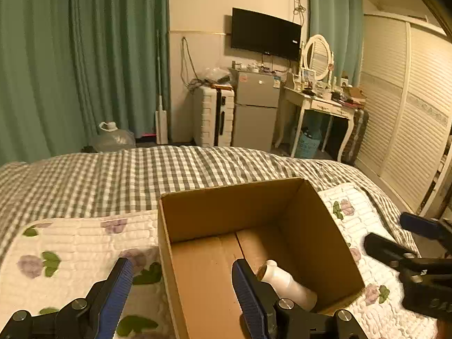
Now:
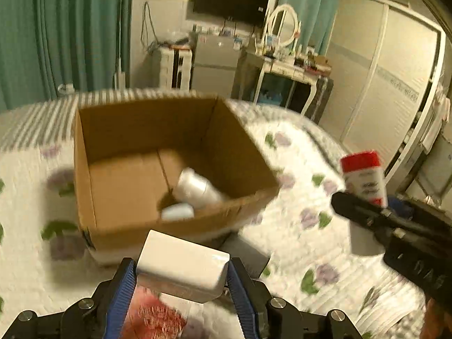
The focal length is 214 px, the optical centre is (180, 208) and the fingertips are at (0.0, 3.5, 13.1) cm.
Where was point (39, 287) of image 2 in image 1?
out of view
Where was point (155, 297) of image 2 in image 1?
out of view
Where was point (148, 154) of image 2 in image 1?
[226, 236]
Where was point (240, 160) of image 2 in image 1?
[323, 248]
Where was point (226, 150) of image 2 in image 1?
[308, 237]
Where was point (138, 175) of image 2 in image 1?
[220, 263]
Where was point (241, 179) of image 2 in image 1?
[323, 270]
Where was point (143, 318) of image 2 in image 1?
out of view
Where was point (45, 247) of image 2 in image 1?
out of view
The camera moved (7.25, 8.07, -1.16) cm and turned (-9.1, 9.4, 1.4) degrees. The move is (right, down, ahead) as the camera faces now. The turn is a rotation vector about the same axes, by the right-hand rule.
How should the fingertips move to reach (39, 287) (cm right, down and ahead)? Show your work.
Match in image 1: out of view, so can't triangulate
Depth: about 19.8 cm
Right of the camera: about -16.6 cm
Down from the camera: about 9.2 cm
From the fingertips = (right, down, depth) - fingertips = (-16.6, 9.2, 19.8) - (0.0, 3.5, 13.1) = (-16.6, 5.7, 6.7) cm
If I closed now, would that point be between the fingertips? no
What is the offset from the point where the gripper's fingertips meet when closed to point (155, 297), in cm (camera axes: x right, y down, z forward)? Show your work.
Match in image 1: out of view, so can't triangulate
Depth: about 21.8 cm
Right of the camera: about -2.8 cm
Down from the camera: about 9.7 cm
From the fingertips = (right, down, depth) - fingertips = (-2.8, 9.7, 21.8) - (0.0, 3.5, 13.1) = (-2.8, 6.2, 8.7) cm
If I closed now, would that point be between the fingertips? no
